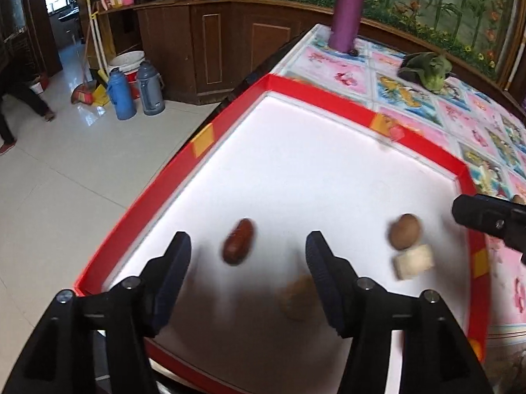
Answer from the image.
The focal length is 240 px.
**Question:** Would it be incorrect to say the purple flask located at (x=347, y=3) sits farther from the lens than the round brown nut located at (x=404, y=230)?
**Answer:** no

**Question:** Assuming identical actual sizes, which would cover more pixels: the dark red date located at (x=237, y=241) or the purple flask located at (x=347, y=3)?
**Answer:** the dark red date

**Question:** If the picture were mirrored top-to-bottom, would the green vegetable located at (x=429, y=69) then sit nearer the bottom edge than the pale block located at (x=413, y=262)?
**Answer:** yes

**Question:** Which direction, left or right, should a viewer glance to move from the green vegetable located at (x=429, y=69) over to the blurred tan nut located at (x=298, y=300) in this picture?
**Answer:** left

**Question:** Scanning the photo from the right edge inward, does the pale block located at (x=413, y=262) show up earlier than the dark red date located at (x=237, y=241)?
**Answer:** yes

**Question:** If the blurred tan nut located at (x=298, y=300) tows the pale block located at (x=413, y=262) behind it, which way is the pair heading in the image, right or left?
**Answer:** left

